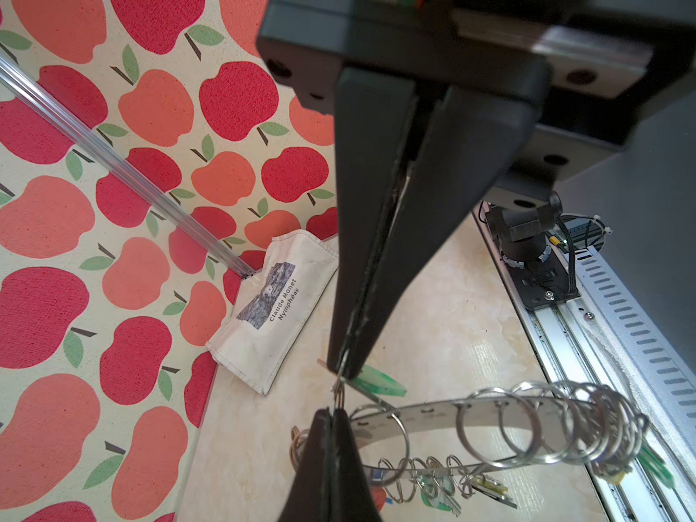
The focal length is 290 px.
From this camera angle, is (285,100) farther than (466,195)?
Yes

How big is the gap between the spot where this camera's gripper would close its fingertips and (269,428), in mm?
577

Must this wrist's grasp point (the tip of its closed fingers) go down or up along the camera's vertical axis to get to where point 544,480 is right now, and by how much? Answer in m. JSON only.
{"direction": "down", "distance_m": 0.187}

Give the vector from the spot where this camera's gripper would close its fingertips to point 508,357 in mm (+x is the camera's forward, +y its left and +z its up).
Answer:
(350, -239, -82)

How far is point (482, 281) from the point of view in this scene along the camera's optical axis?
530 millimetres

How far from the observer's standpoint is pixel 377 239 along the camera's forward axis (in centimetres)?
7.9

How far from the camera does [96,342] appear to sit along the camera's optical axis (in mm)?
585

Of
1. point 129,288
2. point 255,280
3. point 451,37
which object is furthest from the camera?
point 255,280

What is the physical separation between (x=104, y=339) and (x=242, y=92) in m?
0.58

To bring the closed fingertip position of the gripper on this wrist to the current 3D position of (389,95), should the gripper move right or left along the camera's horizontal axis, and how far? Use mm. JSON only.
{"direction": "right", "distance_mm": 16}

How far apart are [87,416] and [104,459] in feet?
0.27

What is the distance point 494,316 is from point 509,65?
483 millimetres

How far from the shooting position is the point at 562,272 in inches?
18.19

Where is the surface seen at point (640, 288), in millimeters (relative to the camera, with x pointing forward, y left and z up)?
(414, -385, -33)

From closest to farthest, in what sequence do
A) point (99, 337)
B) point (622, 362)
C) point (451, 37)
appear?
point (451, 37) → point (622, 362) → point (99, 337)

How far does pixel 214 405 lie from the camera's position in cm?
69.8

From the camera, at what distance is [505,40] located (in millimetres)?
66

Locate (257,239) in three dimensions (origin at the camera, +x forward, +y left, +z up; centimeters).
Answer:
(93.1, 29.6, 6.5)

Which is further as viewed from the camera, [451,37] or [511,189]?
[511,189]

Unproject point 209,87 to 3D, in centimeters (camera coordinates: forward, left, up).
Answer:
(60.8, 30.1, 35.2)

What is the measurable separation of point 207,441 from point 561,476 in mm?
648

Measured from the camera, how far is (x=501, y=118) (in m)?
0.06

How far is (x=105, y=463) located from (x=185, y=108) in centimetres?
70.3

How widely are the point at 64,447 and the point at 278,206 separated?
0.65m

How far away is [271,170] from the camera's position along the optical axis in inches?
29.56

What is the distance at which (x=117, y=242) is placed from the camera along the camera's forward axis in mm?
683
